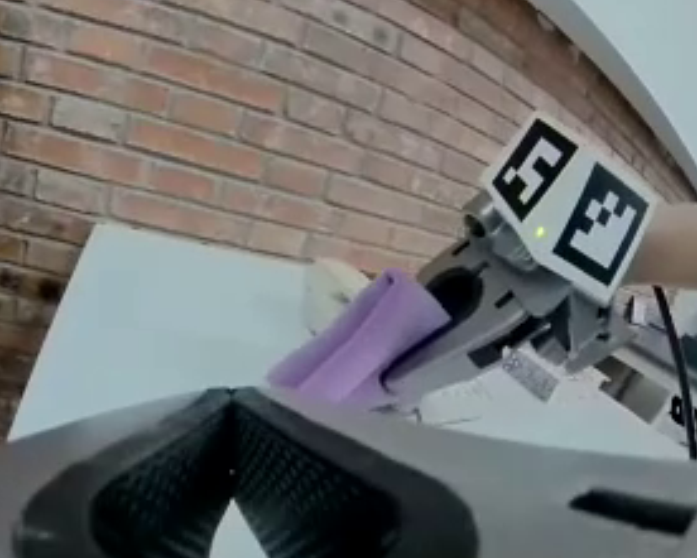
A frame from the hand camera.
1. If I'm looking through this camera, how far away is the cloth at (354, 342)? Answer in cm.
24.4
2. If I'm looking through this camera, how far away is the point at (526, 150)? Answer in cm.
23.3
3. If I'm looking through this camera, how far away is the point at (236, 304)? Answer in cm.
45.7
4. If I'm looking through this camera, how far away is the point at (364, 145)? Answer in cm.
69.7
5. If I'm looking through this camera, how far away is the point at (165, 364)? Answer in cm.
29.4
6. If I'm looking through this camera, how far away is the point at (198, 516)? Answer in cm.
9.2
